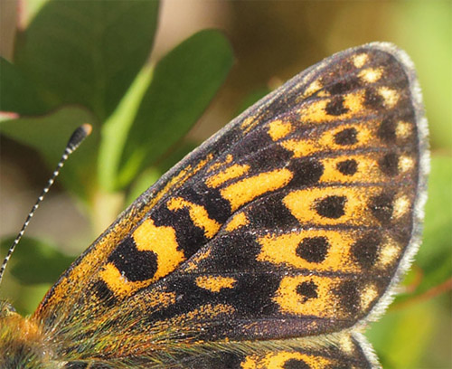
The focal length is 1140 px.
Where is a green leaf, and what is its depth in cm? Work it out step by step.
Position in the image: (175, 99)
Endpoints: (117, 184), (221, 33)
Size in the image = sqrt((221 - 117)^2 + (184 - 33)^2) = 183 px
True size: about 1.1 cm
Distance from the camera = focal length * true size / size in the image = 1140 * 1.1 / 183 = 6.9 cm
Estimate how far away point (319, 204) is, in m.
0.057
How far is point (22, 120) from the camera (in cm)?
6.4
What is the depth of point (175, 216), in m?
0.058
